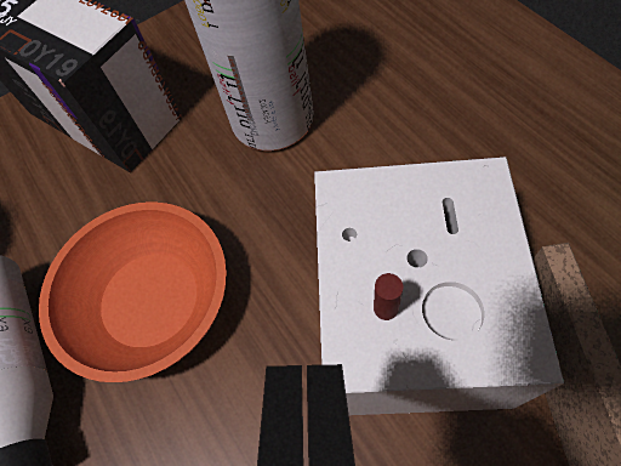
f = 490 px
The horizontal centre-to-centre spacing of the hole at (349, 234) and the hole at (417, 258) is 1.1 in.
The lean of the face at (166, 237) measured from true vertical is 44°.
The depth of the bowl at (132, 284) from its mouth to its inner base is 0.8 in.
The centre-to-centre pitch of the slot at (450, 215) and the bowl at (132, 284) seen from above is 6.0 in.
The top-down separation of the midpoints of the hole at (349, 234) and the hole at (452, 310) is 2.0 in.
